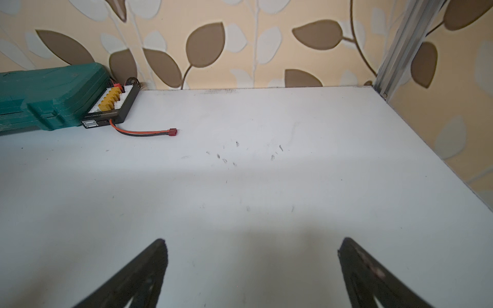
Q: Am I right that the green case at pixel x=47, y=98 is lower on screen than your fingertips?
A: no
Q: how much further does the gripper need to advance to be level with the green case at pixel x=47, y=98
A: 246 mm
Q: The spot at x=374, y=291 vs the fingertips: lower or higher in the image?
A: lower
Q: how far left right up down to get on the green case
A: 363 mm to the left; 28 mm up
